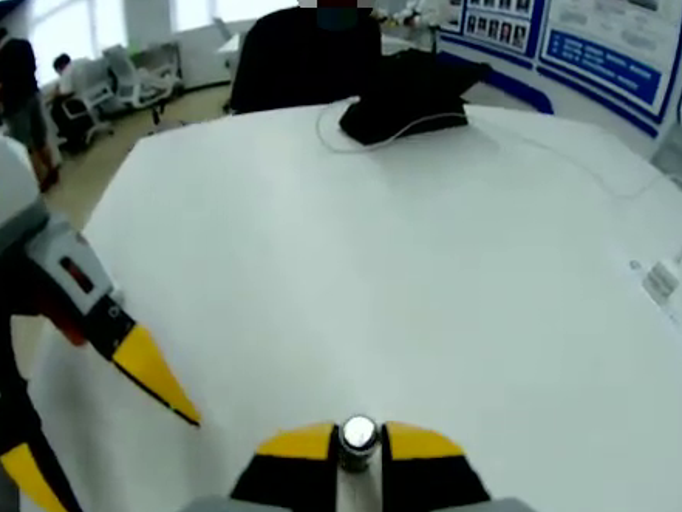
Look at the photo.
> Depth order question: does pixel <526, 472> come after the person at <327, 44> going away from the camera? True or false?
False
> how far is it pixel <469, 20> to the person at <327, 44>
3.04 m
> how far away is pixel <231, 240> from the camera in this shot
0.27 m
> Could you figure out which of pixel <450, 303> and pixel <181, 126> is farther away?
Pixel <181, 126>
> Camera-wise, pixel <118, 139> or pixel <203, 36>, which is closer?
Pixel <118, 139>
